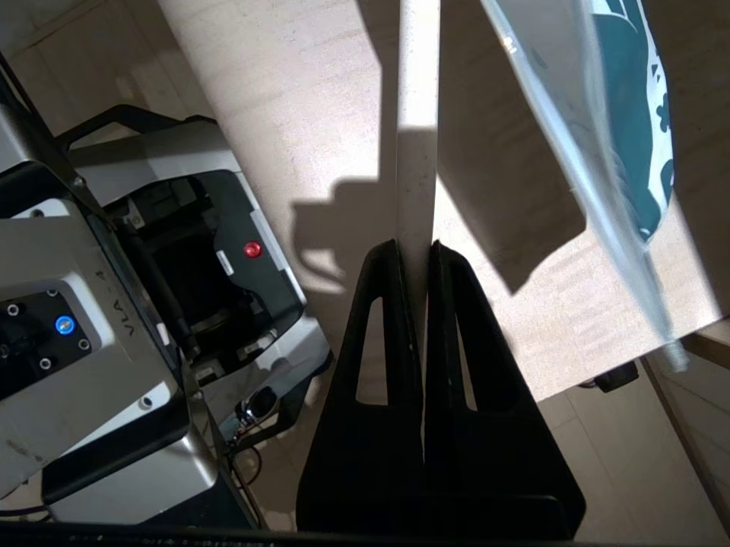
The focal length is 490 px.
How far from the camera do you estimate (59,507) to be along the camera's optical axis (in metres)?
0.429

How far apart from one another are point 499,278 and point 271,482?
3.219 ft

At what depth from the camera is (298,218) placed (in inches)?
10.71

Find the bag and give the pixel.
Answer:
[614, 137]

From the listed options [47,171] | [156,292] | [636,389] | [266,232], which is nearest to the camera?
[47,171]

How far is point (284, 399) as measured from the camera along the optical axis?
32.86 inches

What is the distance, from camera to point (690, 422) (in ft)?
3.270

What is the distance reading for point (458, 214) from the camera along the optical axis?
0.876 ft

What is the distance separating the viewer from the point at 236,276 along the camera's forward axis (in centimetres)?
79.8

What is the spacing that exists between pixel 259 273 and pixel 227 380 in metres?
0.186

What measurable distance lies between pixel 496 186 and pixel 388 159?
6.0 centimetres

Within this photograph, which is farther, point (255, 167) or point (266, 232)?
point (266, 232)

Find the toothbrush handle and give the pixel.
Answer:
(416, 153)

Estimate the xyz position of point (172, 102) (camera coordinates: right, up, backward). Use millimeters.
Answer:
(-392, 351, -1009)

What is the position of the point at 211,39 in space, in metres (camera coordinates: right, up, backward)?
(-0.081, 0.124, -0.261)

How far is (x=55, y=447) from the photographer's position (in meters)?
0.275

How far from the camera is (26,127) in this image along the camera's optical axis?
407mm

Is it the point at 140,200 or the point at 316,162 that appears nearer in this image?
the point at 316,162

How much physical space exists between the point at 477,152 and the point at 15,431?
0.282m
